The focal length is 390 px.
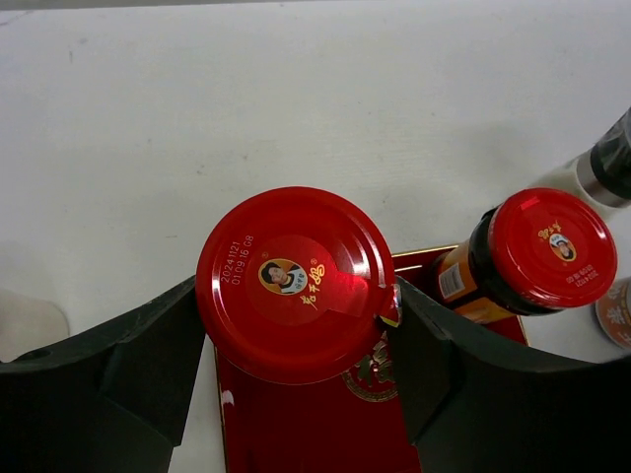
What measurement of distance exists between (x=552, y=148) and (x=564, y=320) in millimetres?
174

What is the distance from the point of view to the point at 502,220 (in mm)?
201

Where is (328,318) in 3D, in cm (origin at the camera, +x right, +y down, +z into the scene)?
(0.7, 2.5, 12.3)

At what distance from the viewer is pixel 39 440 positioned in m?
0.061

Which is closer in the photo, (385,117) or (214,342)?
(214,342)

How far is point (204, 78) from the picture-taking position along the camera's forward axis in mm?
390

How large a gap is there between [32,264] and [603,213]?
0.455 m

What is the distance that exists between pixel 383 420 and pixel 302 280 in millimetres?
213

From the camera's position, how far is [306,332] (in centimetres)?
12.1

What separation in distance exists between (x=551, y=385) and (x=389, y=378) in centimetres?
27.2

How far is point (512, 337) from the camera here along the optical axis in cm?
30.4

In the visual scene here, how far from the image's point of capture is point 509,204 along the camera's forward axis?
205 mm

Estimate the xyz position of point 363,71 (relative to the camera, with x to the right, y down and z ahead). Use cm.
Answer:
(5.8, -18.0, 40.2)

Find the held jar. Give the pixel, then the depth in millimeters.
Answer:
(297, 284), 126 millimeters

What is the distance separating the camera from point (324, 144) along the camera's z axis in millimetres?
370

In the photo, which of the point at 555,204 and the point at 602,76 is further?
the point at 602,76

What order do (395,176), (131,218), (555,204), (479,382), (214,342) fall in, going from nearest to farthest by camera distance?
(479,382), (214,342), (555,204), (131,218), (395,176)

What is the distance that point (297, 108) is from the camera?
15.06 inches
